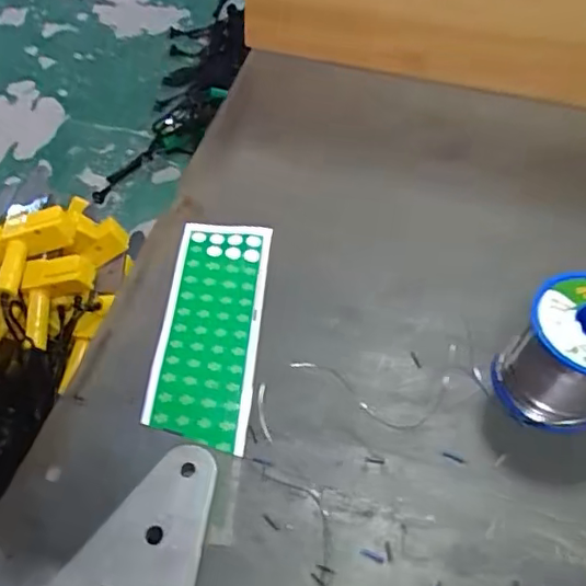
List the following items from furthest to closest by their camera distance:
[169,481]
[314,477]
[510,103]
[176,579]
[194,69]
1. [194,69]
2. [510,103]
3. [314,477]
4. [169,481]
5. [176,579]

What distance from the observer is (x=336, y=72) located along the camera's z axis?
23.71 inches

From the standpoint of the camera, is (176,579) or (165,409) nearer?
(176,579)

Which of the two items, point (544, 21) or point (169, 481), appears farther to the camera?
point (544, 21)

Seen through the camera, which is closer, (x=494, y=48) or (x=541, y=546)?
(x=541, y=546)

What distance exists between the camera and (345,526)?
32.8 cm

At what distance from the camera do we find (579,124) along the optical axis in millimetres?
569

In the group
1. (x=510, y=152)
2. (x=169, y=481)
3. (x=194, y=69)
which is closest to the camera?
(x=169, y=481)

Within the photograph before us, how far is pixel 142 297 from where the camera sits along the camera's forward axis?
0.413m

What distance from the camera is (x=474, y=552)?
327 mm

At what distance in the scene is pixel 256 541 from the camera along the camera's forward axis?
317 mm

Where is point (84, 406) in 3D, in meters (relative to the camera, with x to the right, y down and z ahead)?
(-0.126, 0.069, 0.361)

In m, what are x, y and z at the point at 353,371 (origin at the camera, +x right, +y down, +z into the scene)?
(0.035, 0.049, 0.388)

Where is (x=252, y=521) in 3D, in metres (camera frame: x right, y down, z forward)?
(-0.022, 0.121, 0.323)

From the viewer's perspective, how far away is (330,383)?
383mm

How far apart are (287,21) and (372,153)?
150 millimetres

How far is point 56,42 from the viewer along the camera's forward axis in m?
2.297

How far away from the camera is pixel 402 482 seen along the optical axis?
348 mm

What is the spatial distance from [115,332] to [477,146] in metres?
0.329

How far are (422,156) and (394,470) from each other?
0.922 feet

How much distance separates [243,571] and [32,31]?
2456 millimetres

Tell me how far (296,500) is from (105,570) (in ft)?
0.352

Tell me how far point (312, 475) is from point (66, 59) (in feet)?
7.451
